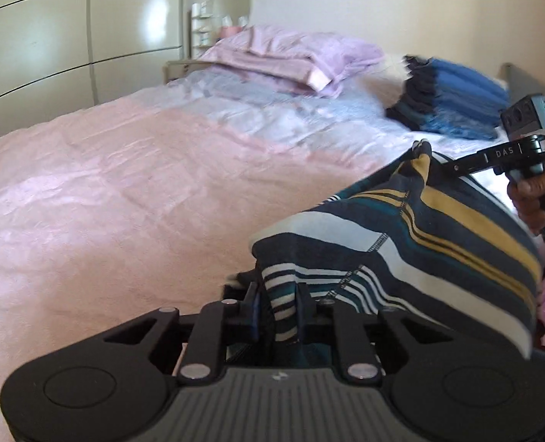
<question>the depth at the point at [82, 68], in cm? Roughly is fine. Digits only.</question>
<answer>152</answer>
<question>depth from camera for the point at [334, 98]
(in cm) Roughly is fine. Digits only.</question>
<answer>92</answer>
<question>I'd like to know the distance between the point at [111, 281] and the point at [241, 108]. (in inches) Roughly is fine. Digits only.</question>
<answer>28</answer>
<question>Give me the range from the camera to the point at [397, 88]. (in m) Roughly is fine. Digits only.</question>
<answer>0.95</answer>
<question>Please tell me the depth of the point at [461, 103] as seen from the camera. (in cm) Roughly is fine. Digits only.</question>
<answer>66</answer>
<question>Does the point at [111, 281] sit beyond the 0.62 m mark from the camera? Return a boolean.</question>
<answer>False</answer>
